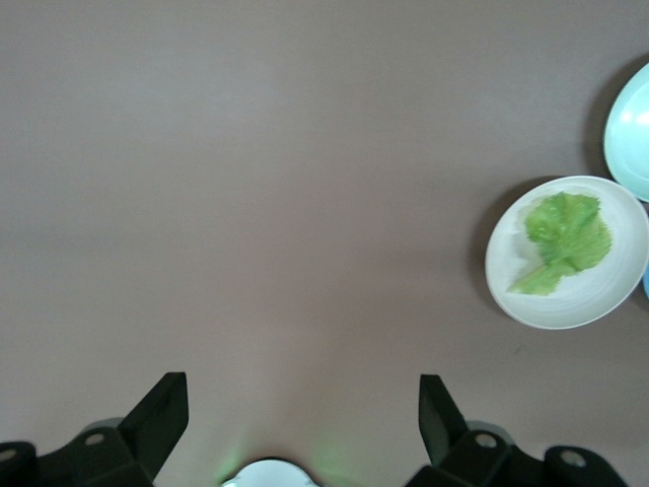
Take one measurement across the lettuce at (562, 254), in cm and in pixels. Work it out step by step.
Physical span ≈ 13.7 cm
Opposite edges: (555, 290), (576, 194)
Span in the image = √((576 − 555)² + (290 − 194)²) = 98 px
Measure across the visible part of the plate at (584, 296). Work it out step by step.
Physical span ≈ 21.8 cm
Opposite edges: (567, 178), (567, 328)
Span in the image = 328 − 178 = 150 px
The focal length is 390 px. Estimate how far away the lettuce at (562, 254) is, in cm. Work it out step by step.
Distance from the camera = focal length × physical span / span in the image = 390 × 13.7 / 98 = 54.5 cm
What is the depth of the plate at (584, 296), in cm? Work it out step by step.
Distance from the camera = focal length × physical span / span in the image = 390 × 21.8 / 150 = 56.7 cm
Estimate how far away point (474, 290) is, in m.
0.59
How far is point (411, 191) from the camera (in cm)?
55.0
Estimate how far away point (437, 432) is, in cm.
12.3
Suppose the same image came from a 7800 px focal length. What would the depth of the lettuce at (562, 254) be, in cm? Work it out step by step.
Distance from the camera = focal length × physical span / span in the image = 7800 × 13.7 / 98 = 1090.4 cm
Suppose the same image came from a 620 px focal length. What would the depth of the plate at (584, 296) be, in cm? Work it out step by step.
Distance from the camera = focal length × physical span / span in the image = 620 × 21.8 / 150 = 90.1 cm
